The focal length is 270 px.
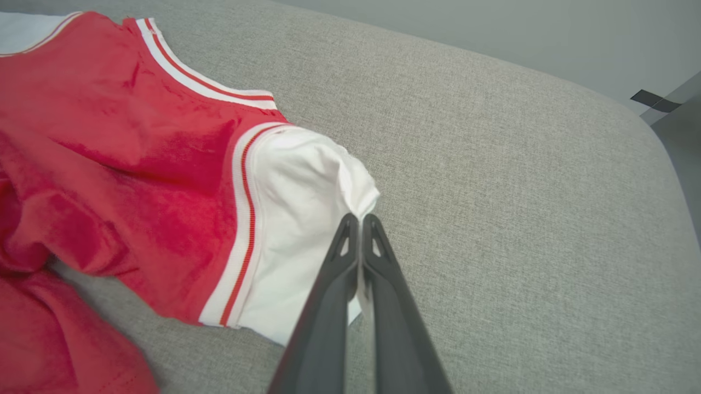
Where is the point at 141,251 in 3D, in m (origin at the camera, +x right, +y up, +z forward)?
(-0.109, -0.028, 0.138)

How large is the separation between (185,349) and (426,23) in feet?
1.623

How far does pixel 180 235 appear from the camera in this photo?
150 millimetres

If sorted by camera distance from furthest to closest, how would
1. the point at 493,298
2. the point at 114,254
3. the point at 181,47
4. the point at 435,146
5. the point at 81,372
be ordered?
the point at 181,47
the point at 435,146
the point at 493,298
the point at 114,254
the point at 81,372

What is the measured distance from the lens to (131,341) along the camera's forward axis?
0.451 ft

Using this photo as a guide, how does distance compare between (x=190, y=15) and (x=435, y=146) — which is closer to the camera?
(x=435, y=146)

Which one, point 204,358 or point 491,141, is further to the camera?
point 491,141

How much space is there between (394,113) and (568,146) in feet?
0.503

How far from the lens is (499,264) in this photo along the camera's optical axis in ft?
0.560

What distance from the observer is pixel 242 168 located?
13.7 centimetres

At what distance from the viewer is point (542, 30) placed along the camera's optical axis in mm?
363

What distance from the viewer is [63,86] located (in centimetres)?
18.3

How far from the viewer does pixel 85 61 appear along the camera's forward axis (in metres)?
0.200

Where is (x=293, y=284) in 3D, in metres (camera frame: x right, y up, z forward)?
(-0.029, -0.046, 0.141)

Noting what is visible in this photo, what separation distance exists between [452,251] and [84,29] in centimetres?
34.4

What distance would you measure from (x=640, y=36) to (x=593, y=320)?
0.393 m

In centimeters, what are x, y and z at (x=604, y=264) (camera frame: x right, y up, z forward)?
(17.7, -4.7, 18.0)

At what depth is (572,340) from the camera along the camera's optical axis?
0.157 meters

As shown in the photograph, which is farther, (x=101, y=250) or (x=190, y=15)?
(x=190, y=15)

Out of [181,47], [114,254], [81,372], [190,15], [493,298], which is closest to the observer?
[81,372]

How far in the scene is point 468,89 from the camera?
243 mm

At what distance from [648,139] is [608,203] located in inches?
4.90

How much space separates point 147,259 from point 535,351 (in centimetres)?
22.1
